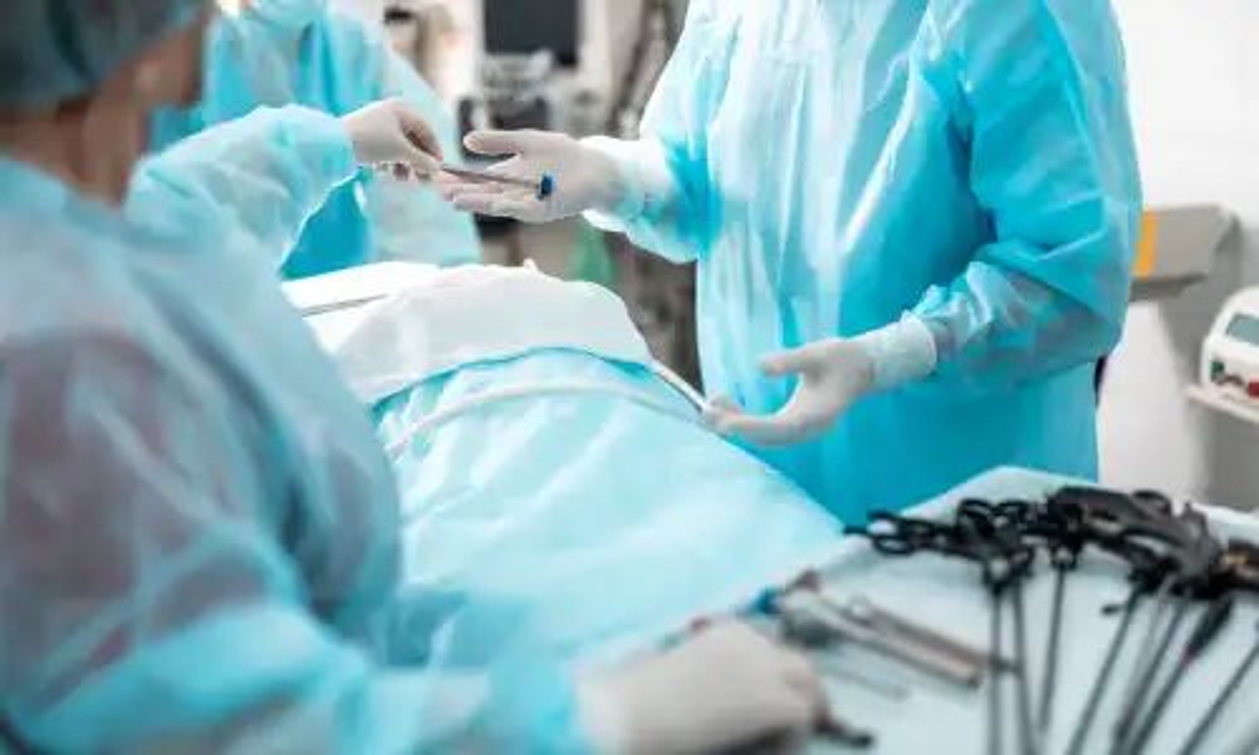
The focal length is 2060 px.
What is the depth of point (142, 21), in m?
1.527
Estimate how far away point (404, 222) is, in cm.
307.7
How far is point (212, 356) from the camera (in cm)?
152.5
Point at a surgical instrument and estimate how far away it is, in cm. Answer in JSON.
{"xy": [900, 625], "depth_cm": 170.2}
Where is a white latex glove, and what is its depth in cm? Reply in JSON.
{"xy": [829, 383], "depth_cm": 214.9}
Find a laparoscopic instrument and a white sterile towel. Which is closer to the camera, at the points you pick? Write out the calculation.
Laparoscopic instrument: pixel (504, 179), depth ≈ 257.2 cm
White sterile towel: pixel (457, 320), depth ≈ 233.1 cm
Compare the depths: 233.1 < 257.2
Closer to the camera: white sterile towel
